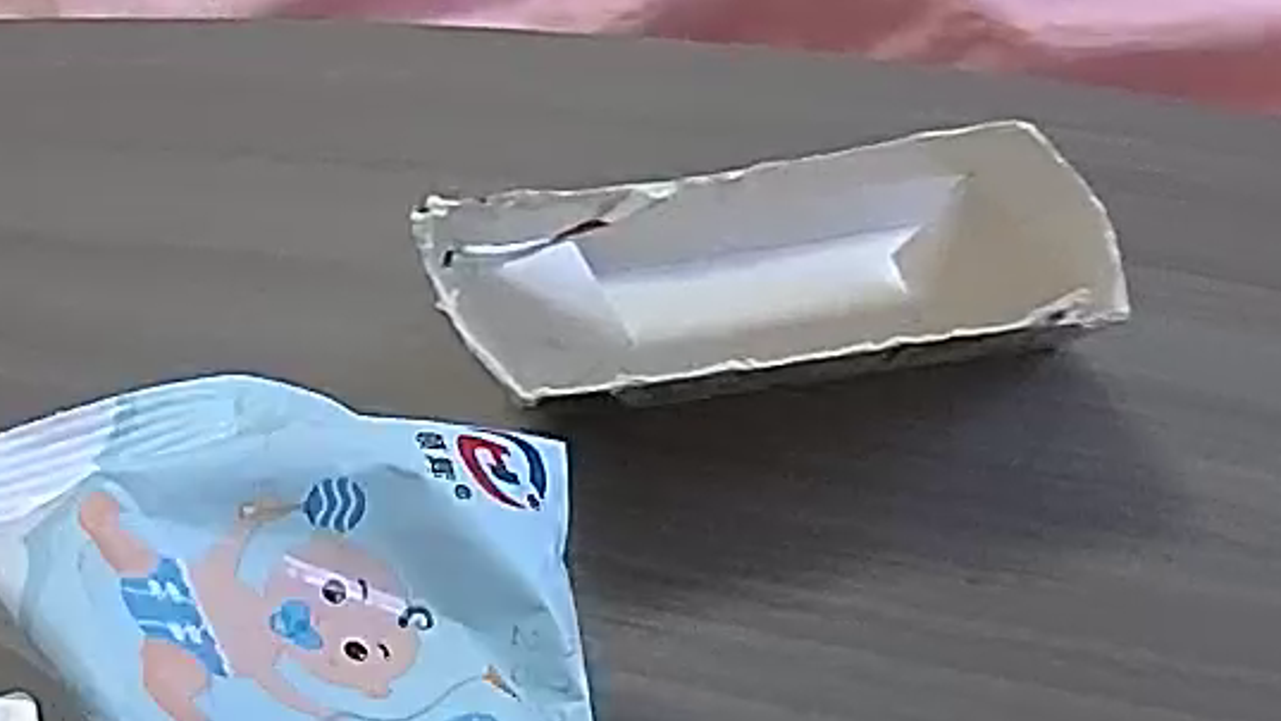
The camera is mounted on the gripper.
1. Length of the torn white carton at (771,287) (longest side)?
About 8.4 cm.
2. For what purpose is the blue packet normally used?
Holding and protecting a product
3. What's the torn white carton at (771,287)'s width?
About 2.6 cm across.
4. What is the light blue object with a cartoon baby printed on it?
It is a soft plastic packet.
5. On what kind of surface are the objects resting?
A flat grey surface
